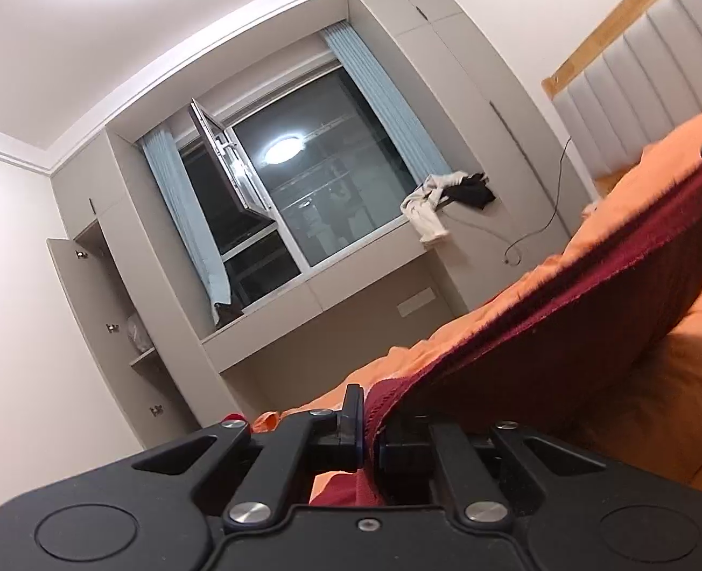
what depth is the surface at 395,115 at
Answer: 252 centimetres.
what depth is the surface at 146,294 at
Answer: 213 centimetres.
what depth is the surface at 117,89 at
Answer: 215 centimetres.
what depth is the surface at 409,279 at
Answer: 259 centimetres.
what depth is the surface at 479,246 at
Answer: 207 centimetres.
what depth is the surface at 284,25 at
Answer: 226 centimetres.
